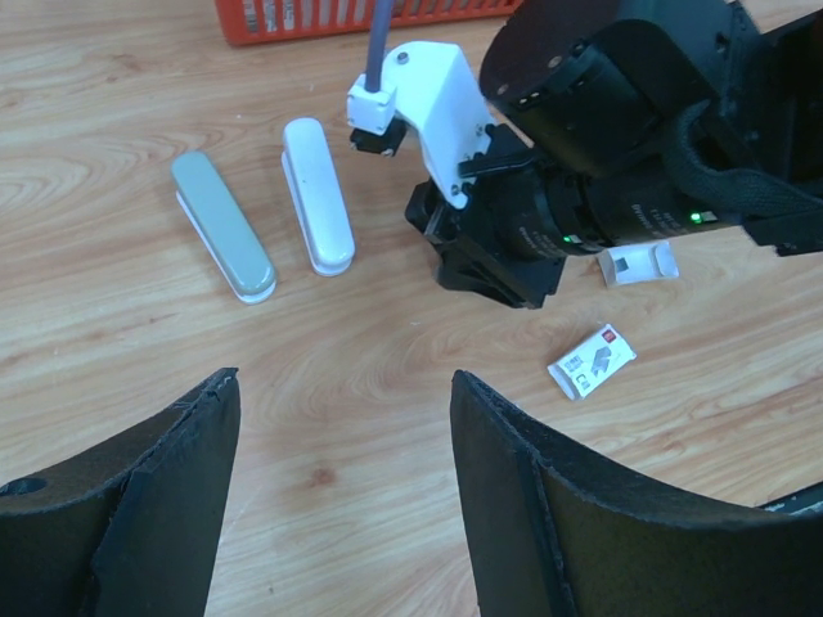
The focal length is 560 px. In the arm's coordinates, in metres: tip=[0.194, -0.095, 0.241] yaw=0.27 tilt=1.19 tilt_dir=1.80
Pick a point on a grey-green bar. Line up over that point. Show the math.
Grey-green bar: pixel (205, 196)
Where the gripper would land: (312, 441)
Offset right in the image ≈ -0.075 m
Offset up in the image ≈ 0.152 m
Image right, in the arm's axes = (cos(yaw), sin(yaw)) = (cos(0.27), sin(0.27)) = (0.964, 0.267)
Image up, in the arm's axes = (-sin(yaw), cos(yaw)) = (-0.267, 0.964)
Move = offset right * image right + offset up * image up = -0.075 * (0.964, 0.267) + 0.152 * (-0.267, 0.964) = (-0.113, 0.127) m
Goal = tip + move = (0.194, -0.095) + (-0.113, 0.127) = (0.081, 0.032) m
Length of the move = sqrt((-0.113)^2 + 0.127^2) = 0.170 m
Lined up already (within 0.02 m)? 0.170 >= 0.02, so no
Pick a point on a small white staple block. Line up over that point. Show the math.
Small white staple block: pixel (583, 369)
Where the gripper would land: (312, 441)
Offset right in the image ≈ 0.190 m
Offset up in the image ≈ 0.051 m
Image right, in the arm's axes = (cos(yaw), sin(yaw)) = (cos(0.27), sin(0.27)) = (0.964, 0.267)
Image up, in the arm's axes = (-sin(yaw), cos(yaw)) = (-0.267, 0.964)
Move = offset right * image right + offset up * image up = 0.190 * (0.964, 0.267) + 0.051 * (-0.267, 0.964) = (0.170, 0.100) m
Goal = tip + move = (0.194, -0.095) + (0.170, 0.100) = (0.364, 0.005) m
Length of the move = sqrt(0.170^2 + 0.100^2) = 0.197 m
Lined up already (within 0.02 m)? 0.197 >= 0.02, so no
